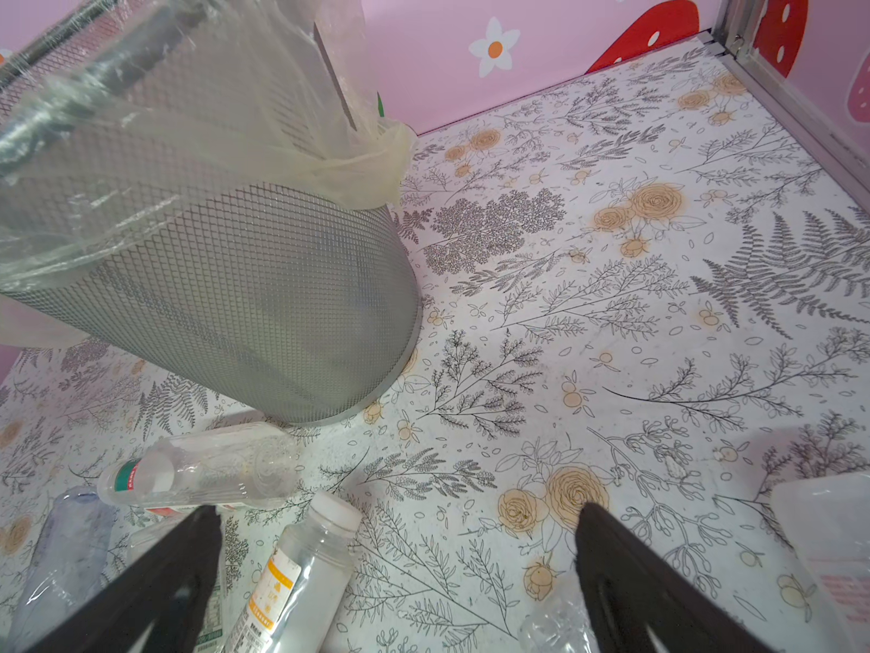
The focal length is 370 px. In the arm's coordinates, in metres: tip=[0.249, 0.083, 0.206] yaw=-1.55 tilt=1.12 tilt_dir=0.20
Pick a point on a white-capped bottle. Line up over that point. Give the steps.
White-capped bottle: at (293, 602)
Where the gripper would land: (502, 577)
Offset right in the picture ≈ -0.130 m
Offset up in the picture ≈ -0.013 m
Picture right, in the arm's axes = (cos(yaw), sin(yaw)) = (cos(-1.55), sin(-1.55)) = (0.021, -1.000)
Picture up, in the arm's axes = (-sin(yaw), cos(yaw)) = (1.000, 0.021)
Move = offset right × picture right + offset up × picture up = -0.130 × (0.021, -1.000) + (-0.013) × (1.000, 0.021) = (-0.016, 0.130) m
New position = tip + move = (0.249, 0.083) + (-0.016, 0.130) = (0.233, 0.213) m
Length of the move = √((-0.016)² + 0.130²) = 0.131 m
Lined up before moving (within 0.02 m)? 0.131 ≥ 0.02, so no
